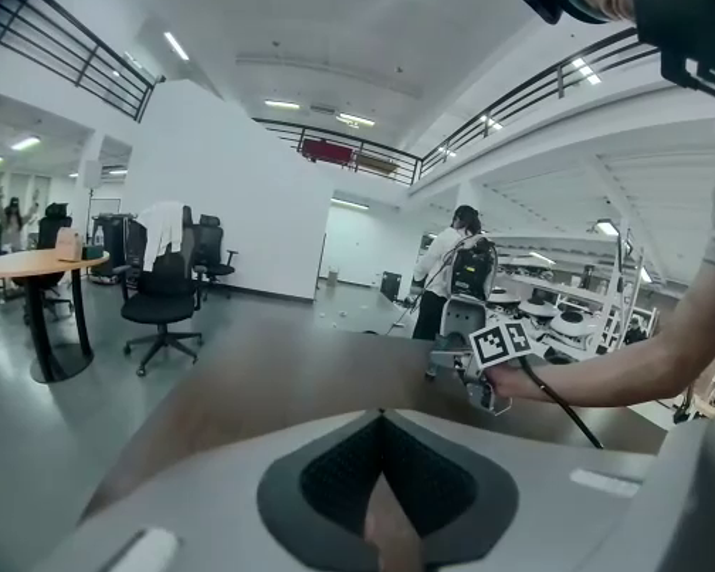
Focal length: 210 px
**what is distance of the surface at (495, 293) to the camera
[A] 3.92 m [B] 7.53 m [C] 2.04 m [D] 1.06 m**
C

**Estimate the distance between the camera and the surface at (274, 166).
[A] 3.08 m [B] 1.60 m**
A

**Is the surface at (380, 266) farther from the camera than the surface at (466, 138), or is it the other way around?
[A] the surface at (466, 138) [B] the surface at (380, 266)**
B

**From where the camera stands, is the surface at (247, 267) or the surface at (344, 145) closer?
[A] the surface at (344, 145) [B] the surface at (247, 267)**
B

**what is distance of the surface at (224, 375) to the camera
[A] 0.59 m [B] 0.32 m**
B

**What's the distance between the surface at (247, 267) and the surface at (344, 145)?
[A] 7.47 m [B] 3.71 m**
B

